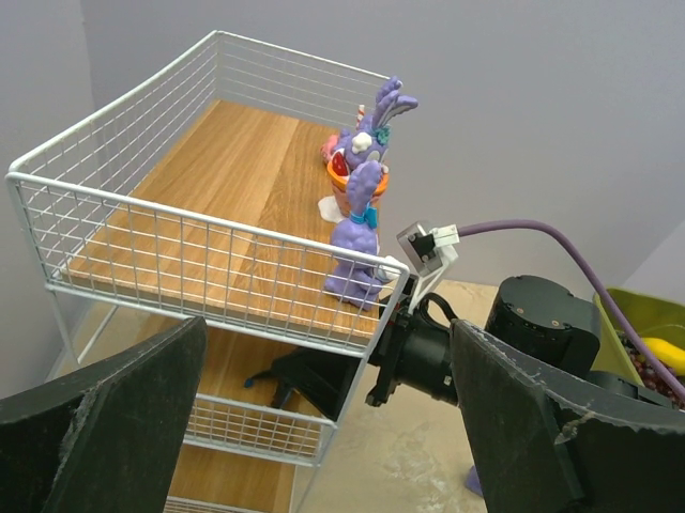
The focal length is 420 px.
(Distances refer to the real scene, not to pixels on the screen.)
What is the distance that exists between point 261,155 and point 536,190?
2.109 ft

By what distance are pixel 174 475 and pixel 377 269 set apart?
0.47 meters

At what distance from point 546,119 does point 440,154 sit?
193mm

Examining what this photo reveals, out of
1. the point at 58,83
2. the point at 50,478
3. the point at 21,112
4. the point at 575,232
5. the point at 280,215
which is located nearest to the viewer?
the point at 50,478

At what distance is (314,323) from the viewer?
25.5 cm

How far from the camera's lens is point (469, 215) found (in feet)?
2.86

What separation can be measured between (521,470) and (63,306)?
732mm

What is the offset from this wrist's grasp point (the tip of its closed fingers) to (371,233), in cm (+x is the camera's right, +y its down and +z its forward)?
(2.2, -4.0, 10.4)

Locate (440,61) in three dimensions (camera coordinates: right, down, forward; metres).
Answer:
(0.144, -0.315, 0.656)

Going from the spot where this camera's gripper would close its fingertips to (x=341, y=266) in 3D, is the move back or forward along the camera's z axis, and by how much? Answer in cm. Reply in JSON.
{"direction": "forward", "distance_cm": 11.1}

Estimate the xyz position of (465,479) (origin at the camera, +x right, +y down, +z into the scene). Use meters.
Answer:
(0.179, 0.341, 0.641)

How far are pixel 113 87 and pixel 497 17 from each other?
0.60 meters

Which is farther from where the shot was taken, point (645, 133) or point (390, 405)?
point (645, 133)

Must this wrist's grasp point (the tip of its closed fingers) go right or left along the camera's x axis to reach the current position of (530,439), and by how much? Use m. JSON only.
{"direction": "right", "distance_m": 0.045}

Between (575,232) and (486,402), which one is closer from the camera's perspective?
(486,402)

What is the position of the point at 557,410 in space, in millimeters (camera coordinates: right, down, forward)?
(38, 27, 75)

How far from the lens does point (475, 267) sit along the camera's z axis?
0.98 metres

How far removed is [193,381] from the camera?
13.6 centimetres

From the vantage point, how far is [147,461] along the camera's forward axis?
10.3 centimetres

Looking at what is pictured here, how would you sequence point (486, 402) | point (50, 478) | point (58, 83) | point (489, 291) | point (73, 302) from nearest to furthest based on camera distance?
point (50, 478), point (486, 402), point (58, 83), point (73, 302), point (489, 291)

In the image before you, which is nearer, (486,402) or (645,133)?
(486,402)

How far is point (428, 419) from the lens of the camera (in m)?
0.70

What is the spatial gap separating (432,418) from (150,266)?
58.8cm

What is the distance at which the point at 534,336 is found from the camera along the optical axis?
263 millimetres

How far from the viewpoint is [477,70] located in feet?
2.19

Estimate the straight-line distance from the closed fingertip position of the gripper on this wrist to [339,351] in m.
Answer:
0.12

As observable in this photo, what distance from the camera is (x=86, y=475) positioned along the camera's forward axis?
79mm
